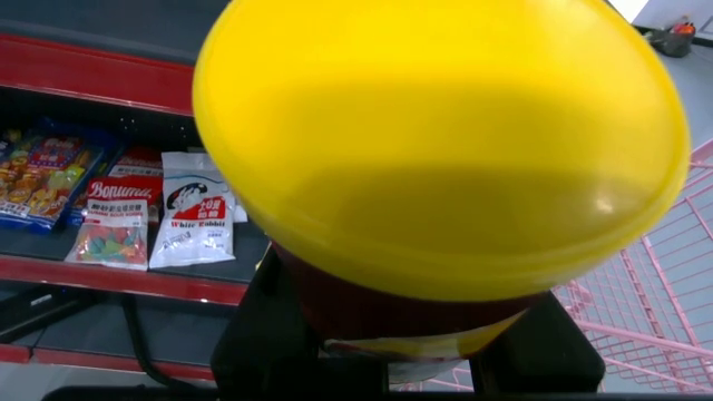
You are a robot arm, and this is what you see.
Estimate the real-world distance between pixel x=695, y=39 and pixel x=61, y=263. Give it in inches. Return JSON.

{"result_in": 173.0}

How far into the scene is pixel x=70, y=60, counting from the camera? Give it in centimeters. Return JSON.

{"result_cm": 28.6}

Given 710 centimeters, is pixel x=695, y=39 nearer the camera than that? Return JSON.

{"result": true}

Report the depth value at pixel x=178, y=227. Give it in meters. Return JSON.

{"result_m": 0.626}

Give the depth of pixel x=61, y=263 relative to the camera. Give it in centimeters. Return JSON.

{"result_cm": 59.5}

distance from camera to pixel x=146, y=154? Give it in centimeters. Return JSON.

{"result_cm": 72.9}

